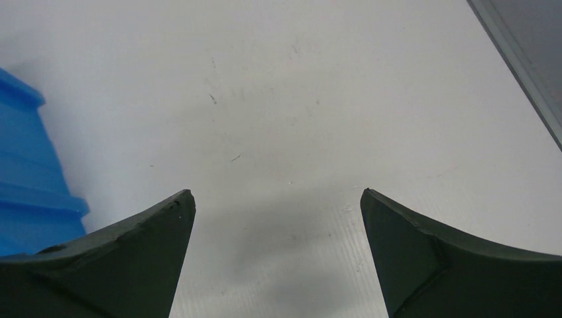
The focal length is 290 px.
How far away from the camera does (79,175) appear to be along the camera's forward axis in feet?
0.914

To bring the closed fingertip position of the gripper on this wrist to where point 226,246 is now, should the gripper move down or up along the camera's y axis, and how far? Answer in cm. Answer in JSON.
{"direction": "down", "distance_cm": 5.7}

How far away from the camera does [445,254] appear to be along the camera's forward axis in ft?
0.247

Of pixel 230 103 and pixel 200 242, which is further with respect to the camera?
pixel 230 103

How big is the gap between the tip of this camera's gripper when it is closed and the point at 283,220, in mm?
111

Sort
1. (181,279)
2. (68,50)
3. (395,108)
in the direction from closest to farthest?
(181,279), (395,108), (68,50)

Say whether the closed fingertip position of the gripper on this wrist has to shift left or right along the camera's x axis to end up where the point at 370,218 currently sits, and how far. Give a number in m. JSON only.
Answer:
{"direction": "right", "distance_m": 0.044}

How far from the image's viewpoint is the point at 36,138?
0.268 meters

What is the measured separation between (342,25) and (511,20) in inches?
6.88

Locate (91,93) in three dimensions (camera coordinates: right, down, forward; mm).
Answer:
(-204, -73, 305)

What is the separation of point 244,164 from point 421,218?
19.1 centimetres

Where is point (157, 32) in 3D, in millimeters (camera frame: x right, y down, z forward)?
(-141, -148, 324)

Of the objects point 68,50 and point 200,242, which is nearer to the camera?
point 200,242

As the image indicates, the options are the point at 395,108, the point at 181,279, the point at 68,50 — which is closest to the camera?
the point at 181,279

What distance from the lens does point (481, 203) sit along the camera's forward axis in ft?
0.813

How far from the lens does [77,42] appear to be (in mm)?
326

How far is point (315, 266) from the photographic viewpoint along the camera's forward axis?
0.792 feet

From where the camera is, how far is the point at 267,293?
9.37 inches

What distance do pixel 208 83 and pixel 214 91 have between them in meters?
0.012

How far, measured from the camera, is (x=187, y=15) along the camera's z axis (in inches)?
12.90

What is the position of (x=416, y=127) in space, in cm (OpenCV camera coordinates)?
(12.9, -3.2, 27.1)

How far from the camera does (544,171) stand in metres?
0.253

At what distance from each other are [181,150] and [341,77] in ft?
0.581

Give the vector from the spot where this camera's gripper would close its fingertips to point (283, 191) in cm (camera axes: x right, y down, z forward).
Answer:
(0.3, 1.0, 11.3)

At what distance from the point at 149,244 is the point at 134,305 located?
0.019 metres

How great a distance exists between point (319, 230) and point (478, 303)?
189 millimetres

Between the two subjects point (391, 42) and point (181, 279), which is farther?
point (391, 42)
